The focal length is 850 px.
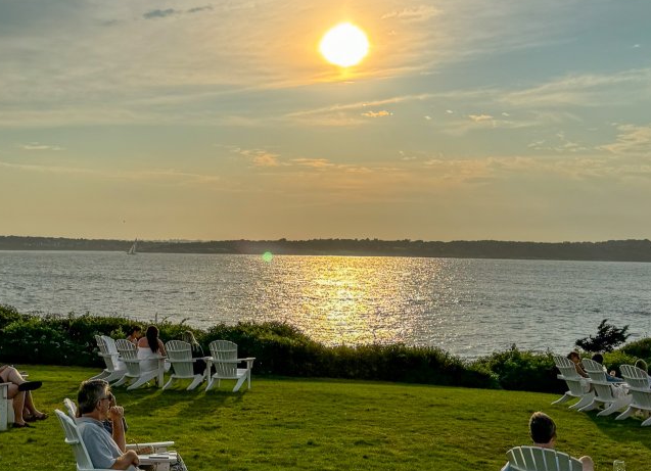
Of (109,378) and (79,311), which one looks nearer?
(109,378)

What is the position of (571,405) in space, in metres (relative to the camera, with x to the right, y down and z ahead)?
(4.75, 3.29, 16.37)

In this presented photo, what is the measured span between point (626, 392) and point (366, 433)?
223 inches

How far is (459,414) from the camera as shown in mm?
13818

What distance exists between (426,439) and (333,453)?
5.72 feet

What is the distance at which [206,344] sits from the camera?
2067cm

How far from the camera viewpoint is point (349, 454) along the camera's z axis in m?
10.3

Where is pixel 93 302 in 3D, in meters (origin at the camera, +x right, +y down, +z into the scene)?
(-18.56, 5.42, 66.97)

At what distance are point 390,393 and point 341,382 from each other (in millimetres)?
3300

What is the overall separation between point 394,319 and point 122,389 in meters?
52.4

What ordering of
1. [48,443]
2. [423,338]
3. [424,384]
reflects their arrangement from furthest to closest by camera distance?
[423,338] → [424,384] → [48,443]

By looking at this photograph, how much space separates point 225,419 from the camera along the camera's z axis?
12.4 metres

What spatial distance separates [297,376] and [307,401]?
5.83 m

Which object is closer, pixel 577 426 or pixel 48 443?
pixel 48 443

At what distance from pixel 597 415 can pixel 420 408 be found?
3.36 m

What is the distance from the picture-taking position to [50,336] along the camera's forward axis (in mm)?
20489

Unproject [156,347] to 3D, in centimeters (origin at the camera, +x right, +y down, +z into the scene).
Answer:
(-314, 210, 1559)

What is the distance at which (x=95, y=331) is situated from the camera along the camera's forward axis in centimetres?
2089

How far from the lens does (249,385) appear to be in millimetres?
16102

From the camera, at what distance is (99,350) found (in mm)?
16214

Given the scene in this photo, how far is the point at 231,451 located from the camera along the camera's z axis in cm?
1006

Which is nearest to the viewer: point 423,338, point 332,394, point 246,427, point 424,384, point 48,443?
point 48,443

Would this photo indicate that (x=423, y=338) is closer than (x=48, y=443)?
No
